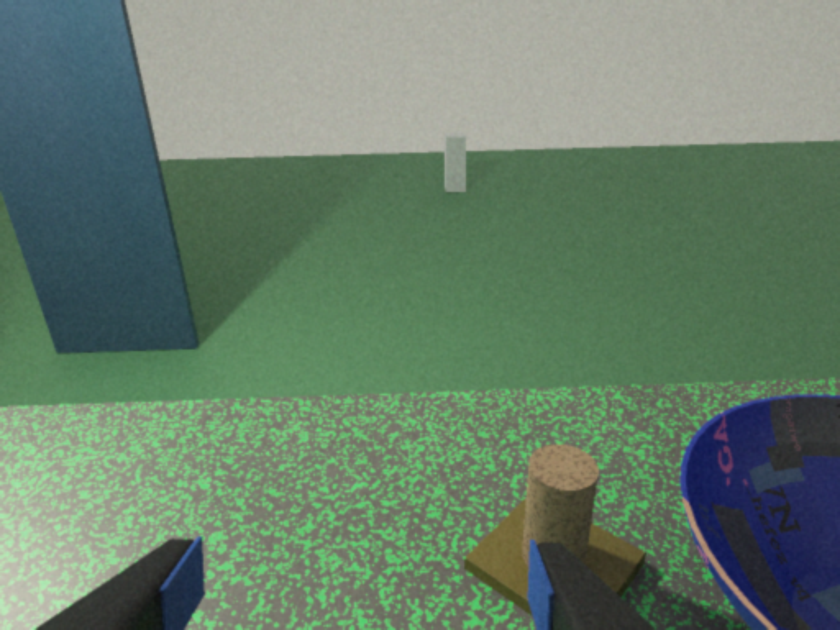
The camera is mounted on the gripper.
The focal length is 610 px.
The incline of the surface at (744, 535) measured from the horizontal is 43 degrees.
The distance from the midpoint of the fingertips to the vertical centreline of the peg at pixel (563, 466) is 14.9 cm.
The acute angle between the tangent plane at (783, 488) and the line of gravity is 47 degrees.
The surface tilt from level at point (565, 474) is 0 degrees.
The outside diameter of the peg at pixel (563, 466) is 3.1 cm.
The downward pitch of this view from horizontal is 27 degrees.
